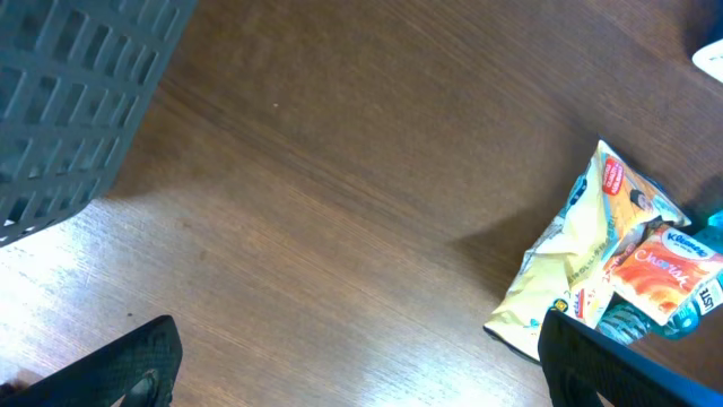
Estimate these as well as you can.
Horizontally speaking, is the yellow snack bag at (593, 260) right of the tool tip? yep
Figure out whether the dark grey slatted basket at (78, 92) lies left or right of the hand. That's left.
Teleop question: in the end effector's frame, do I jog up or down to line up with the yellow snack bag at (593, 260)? In the end effector's frame, pointing straight at the yellow snack bag at (593, 260) requires the gripper to move down.
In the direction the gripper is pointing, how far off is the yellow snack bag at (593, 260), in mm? Roughly 192 mm ahead of the tips.
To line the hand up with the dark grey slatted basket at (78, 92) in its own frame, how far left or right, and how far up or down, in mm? Move the gripper 164 mm to the left and 38 mm up.
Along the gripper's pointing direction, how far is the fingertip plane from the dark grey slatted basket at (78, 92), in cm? 14.6 cm.
